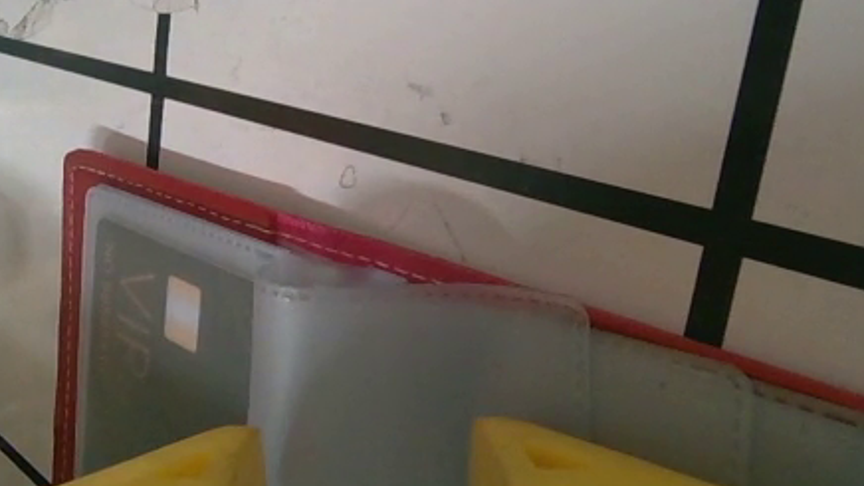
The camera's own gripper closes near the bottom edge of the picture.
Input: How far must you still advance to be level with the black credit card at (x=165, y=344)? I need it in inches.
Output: Approximately 1.5 inches.
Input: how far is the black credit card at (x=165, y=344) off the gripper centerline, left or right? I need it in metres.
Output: It's 0.034 metres to the left.
